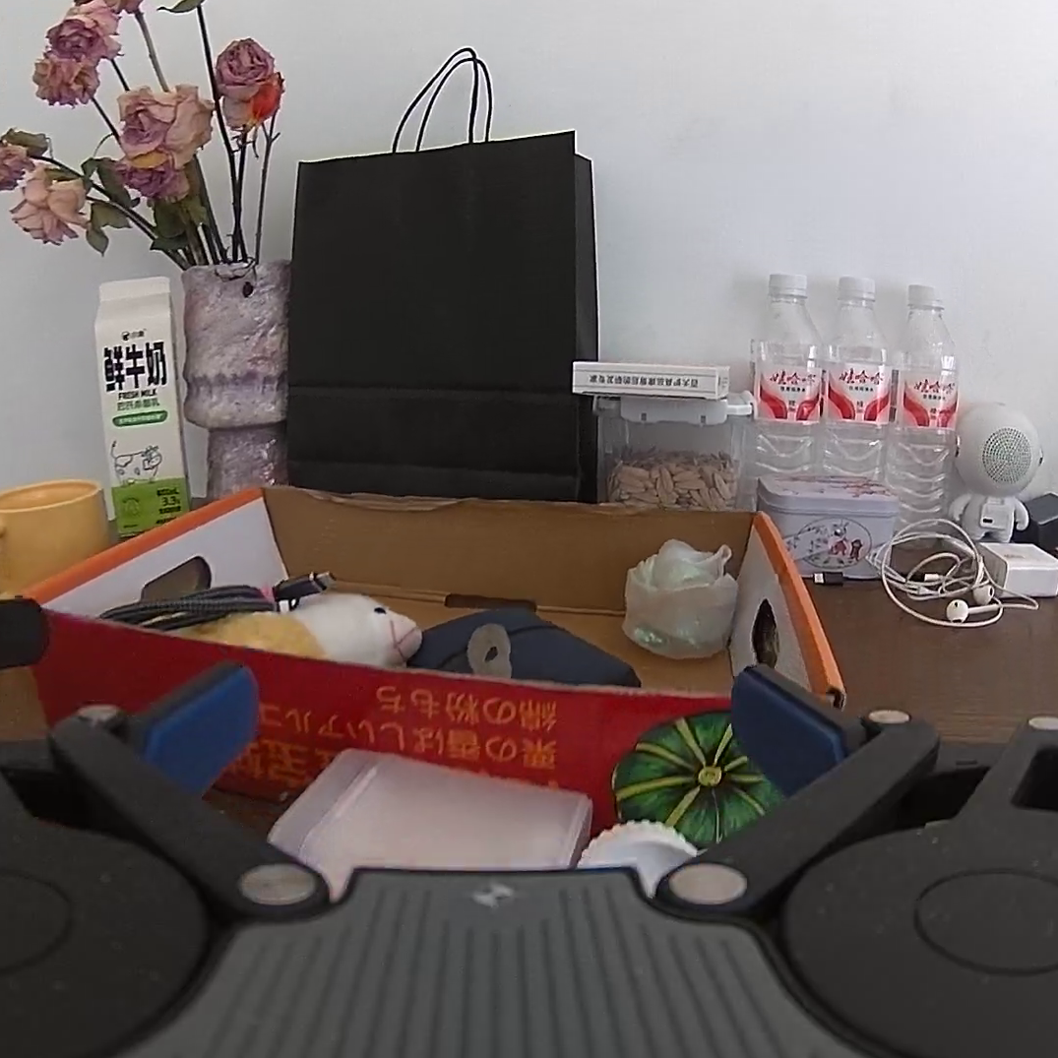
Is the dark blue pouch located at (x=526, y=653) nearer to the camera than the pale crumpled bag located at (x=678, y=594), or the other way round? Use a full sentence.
Looking at the pale crumpled bag located at (x=678, y=594) and the dark blue pouch located at (x=526, y=653), the camera sits closer to the dark blue pouch.
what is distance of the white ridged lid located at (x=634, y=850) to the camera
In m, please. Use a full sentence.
In camera coordinates, the white ridged lid located at (x=634, y=850) has a depth of 0.190 m.
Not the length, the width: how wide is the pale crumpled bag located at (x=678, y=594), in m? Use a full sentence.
The pale crumpled bag located at (x=678, y=594) measures 0.062 m across.
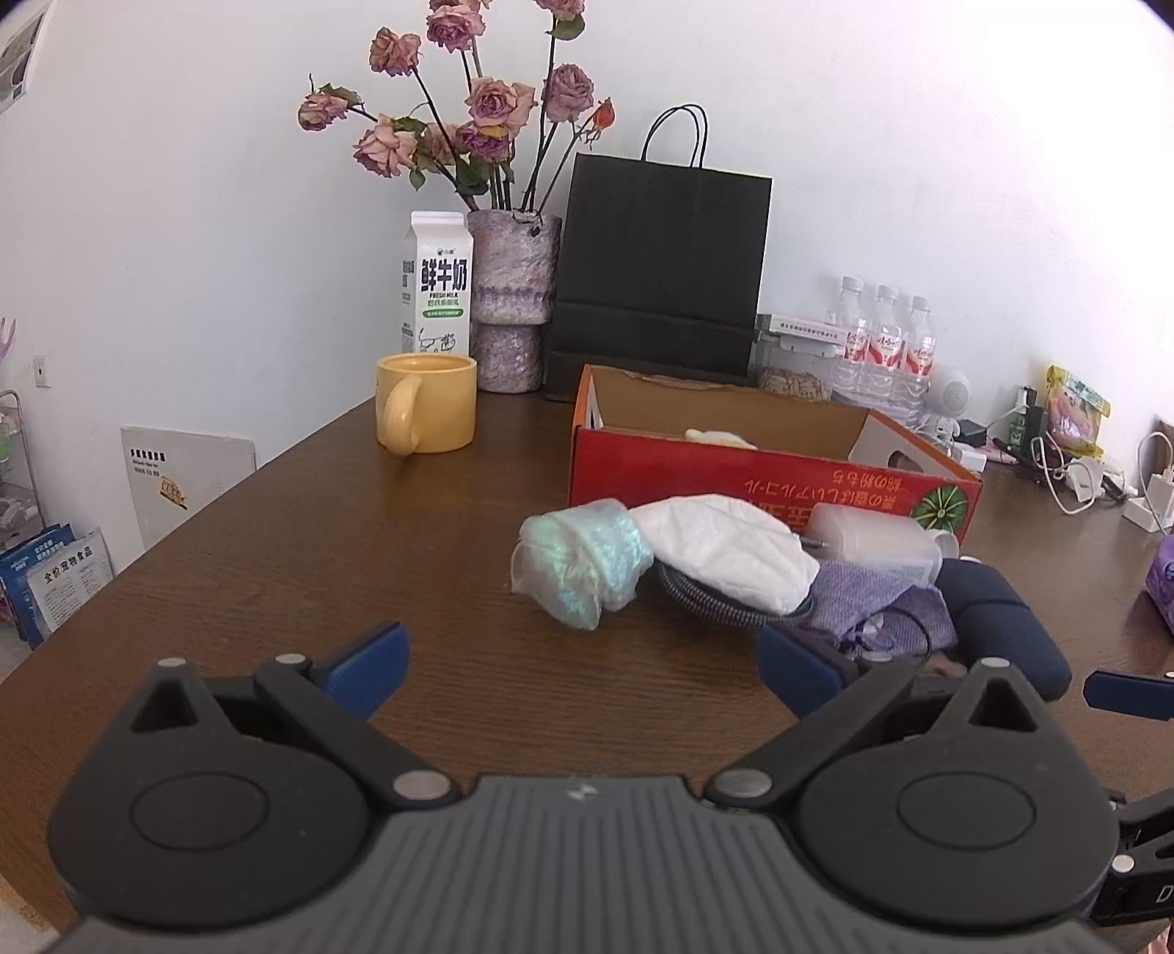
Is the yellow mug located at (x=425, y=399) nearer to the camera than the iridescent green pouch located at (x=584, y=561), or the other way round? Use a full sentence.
Looking at the iridescent green pouch located at (x=584, y=561) and the yellow mug located at (x=425, y=399), the camera sits closer to the iridescent green pouch.
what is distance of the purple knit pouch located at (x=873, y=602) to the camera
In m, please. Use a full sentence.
In camera coordinates, the purple knit pouch located at (x=873, y=602) has a depth of 0.260 m.
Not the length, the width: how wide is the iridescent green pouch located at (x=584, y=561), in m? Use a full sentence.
The iridescent green pouch located at (x=584, y=561) measures 0.063 m across.
